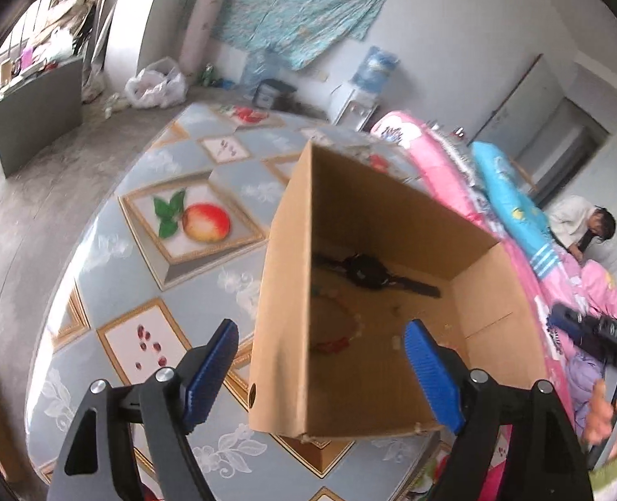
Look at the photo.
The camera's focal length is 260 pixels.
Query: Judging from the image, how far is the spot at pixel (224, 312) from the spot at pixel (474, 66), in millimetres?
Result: 2617
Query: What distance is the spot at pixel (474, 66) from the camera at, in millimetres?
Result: 1471
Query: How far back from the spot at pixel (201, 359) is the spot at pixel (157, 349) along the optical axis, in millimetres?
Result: 91
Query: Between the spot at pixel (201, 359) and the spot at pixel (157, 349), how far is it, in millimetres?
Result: 131
